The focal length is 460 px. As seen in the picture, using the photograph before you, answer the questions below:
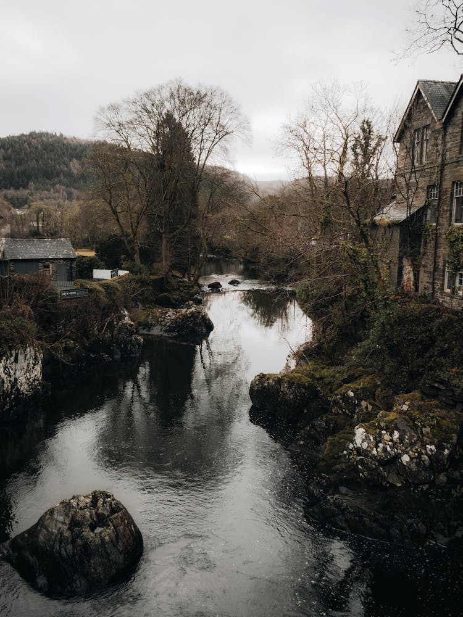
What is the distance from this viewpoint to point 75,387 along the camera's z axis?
24844 millimetres

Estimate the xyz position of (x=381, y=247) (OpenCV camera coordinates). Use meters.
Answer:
(6.99, -2.84, 21.38)

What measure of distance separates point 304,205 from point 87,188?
2551 centimetres

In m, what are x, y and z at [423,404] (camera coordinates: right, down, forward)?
(6.68, 3.35, 15.96)

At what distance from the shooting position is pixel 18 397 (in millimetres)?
21047

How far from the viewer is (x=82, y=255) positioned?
43.6m

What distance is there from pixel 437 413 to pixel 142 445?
11.2 meters

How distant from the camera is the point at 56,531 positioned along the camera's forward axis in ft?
40.2

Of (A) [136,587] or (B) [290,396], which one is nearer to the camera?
(A) [136,587]

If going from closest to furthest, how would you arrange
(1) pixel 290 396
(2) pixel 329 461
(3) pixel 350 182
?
1. (2) pixel 329 461
2. (1) pixel 290 396
3. (3) pixel 350 182

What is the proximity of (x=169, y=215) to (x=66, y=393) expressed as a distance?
76.8ft

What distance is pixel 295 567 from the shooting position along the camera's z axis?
40.7 ft

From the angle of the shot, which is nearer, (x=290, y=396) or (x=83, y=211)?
(x=290, y=396)

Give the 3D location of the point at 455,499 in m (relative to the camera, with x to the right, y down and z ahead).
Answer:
(6.68, 5.70, 13.67)

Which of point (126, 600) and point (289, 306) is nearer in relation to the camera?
point (126, 600)

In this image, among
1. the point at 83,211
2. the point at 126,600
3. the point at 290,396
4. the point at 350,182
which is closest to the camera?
the point at 126,600

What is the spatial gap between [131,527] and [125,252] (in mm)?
34596

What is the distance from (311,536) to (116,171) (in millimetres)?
34151

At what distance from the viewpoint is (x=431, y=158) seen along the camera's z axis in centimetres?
2328

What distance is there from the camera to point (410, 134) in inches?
993

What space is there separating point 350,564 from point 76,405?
1502 cm

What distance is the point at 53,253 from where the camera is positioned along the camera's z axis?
36.4 m

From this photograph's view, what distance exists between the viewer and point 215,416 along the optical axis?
842 inches
